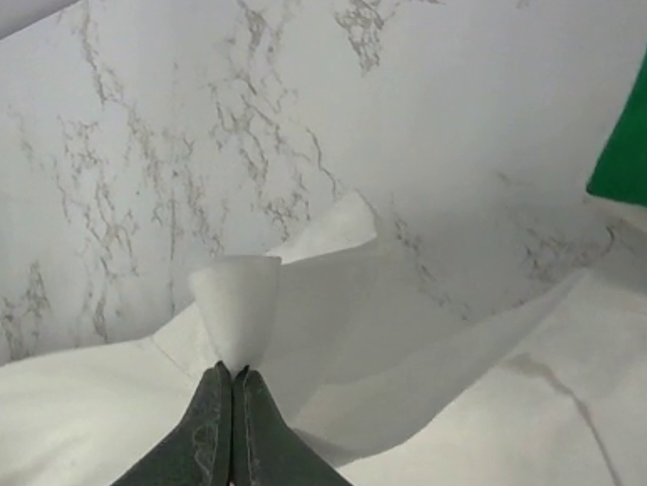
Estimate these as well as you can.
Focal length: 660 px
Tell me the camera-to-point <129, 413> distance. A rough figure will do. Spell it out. Forty-two centimetres
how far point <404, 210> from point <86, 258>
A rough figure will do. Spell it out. Twenty-six centimetres
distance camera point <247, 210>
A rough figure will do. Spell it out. Forty-two centimetres
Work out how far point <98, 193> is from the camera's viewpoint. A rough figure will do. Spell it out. Fifty centimetres
